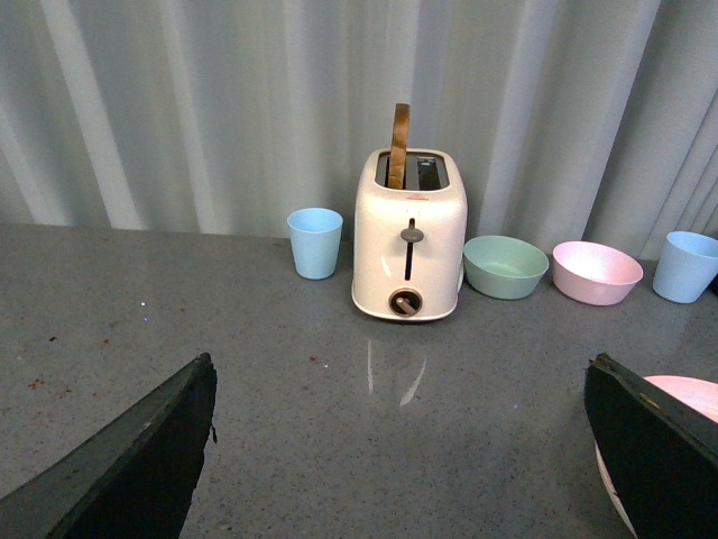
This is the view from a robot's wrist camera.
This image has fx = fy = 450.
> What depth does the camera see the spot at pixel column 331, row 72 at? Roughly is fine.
Depth: 0.63 m.
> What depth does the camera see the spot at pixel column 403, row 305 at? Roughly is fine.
Depth: 0.52 m.
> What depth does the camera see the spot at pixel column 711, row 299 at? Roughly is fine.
Depth: 0.64 m.
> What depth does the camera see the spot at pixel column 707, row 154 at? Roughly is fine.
Depth: 0.62 m.
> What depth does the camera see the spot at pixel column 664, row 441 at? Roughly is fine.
Depth: 0.08 m.
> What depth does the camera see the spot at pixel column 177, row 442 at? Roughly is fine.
Depth: 0.08 m.
